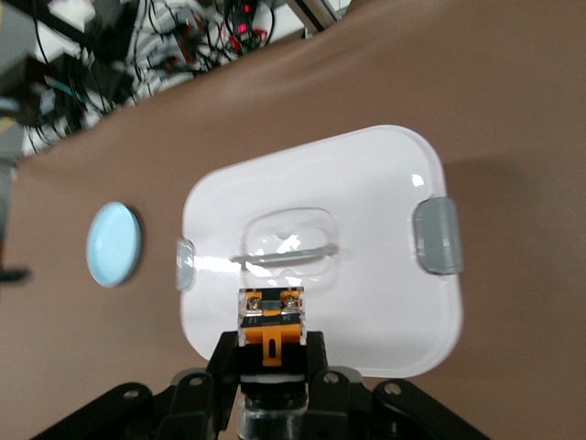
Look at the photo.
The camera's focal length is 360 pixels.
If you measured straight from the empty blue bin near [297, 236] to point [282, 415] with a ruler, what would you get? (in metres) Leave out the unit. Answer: not in view
From the camera, how far is point [18, 409]? (in metres) Leave out the unit. Answer: 0.915
Where in the image can you see the white lidded box? Answer: [376, 183]
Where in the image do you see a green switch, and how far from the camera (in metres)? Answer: not found
depth of the blue plate
(in metres) Leave out the unit. Answer: 0.775
